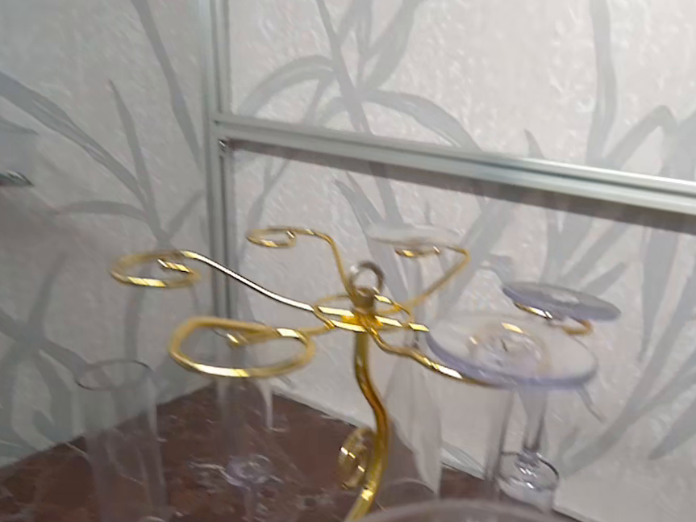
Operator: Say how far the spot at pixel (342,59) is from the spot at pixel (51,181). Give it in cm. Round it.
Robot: 40 centimeters.
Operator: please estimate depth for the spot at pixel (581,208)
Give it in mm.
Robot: 615 millimeters.
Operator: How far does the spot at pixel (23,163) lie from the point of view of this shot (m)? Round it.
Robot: 0.68 meters.
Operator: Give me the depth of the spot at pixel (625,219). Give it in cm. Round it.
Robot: 58 centimeters.
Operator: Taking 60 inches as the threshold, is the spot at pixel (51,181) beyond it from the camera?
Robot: No.
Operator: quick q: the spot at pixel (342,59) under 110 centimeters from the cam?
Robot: Yes.
